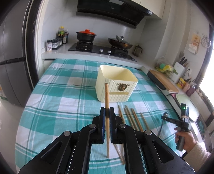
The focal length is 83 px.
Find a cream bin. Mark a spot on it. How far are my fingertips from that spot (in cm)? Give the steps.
Where the fingertips would meet: pixel (106, 110), depth ~ 13.1 cm
Cream bin: pixel (115, 85), depth ~ 31.7 cm
Ahead = object depth - fingertip depth = 31.7 - 13.1 = 18.6 cm
Right of the fingertips ~ 3.5 cm
Down from the fingertips ~ -4.5 cm
Total distance = sqrt(ahead**2 + right**2 + down**2) = sqrt(18.6**2 + 3.5**2 + (-4.5)**2) = 19.5 cm
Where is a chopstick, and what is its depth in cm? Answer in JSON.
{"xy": [106, 96], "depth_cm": 12.9}
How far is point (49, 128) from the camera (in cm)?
20.8
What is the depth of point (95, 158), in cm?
17.9
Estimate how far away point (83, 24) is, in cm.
87.3
